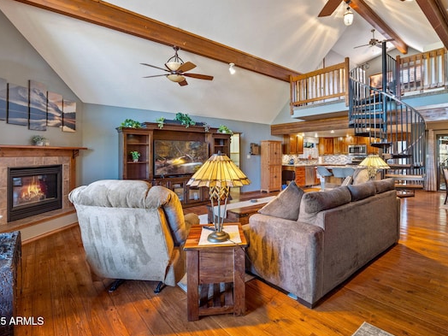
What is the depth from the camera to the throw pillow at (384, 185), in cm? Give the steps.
Opposite edges: (376, 187), (394, 183)
True size across the view ~ 24.7 cm
Size in pixels = sqrt((394 - 376)**2 + (187 - 183)**2) = 18 px
Focal length ~ 230 px
Depth = focal length * true size / size in pixels = 230 * 24.7 / 18 = 315.6 cm
